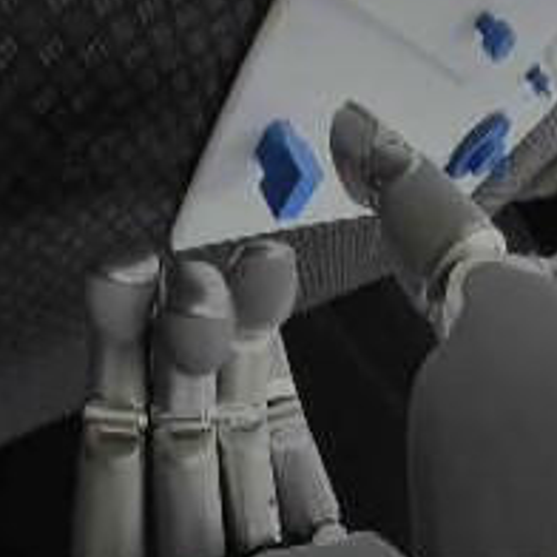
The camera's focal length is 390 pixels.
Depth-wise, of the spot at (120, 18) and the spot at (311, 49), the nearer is the spot at (120, 18).
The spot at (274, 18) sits 10.8 centimeters from the camera.
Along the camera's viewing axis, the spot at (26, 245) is 12.2 centimeters out.
